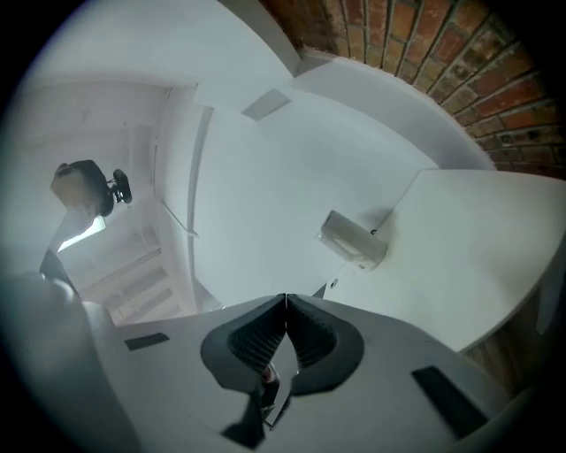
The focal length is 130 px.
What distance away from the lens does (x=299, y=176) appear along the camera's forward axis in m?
0.623

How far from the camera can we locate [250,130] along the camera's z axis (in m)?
0.638

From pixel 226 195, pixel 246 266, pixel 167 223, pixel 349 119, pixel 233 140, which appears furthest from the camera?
pixel 167 223

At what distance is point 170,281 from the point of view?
2.747 m

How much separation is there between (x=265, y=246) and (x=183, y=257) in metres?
1.436

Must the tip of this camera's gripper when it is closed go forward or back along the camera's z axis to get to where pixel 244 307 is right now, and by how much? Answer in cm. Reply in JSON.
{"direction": "back", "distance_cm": 2.5}

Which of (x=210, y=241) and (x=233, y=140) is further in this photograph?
(x=210, y=241)

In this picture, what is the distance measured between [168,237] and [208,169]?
1.506m

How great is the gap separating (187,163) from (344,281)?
1344 mm

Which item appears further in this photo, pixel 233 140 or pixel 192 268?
pixel 192 268

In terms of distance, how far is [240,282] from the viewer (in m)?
1.156

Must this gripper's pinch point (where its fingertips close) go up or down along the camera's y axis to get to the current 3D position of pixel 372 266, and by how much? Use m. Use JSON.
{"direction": "down", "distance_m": 0.078}

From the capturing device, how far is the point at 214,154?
0.797m

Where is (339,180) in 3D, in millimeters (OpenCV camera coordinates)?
(230, -208, 554)

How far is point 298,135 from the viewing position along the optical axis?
21.82 inches

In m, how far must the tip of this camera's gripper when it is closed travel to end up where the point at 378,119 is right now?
0.536

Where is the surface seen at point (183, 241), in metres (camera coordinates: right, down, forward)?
(-1.226, 0.169, 1.342)

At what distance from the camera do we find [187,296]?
7.589 feet

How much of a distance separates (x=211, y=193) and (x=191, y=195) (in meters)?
0.279

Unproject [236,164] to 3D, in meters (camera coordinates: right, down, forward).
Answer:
(-0.313, -0.392, 0.749)

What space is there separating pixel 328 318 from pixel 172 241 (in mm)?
2266

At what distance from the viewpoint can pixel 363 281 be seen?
0.412 meters

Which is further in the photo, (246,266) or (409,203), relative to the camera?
(246,266)

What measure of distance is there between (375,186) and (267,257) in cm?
75.1

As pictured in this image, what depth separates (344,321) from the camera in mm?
61

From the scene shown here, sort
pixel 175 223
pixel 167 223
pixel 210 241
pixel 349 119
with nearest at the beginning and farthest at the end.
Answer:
1. pixel 349 119
2. pixel 210 241
3. pixel 175 223
4. pixel 167 223

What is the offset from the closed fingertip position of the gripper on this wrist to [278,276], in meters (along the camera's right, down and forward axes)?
(-0.058, 0.293, 0.806)
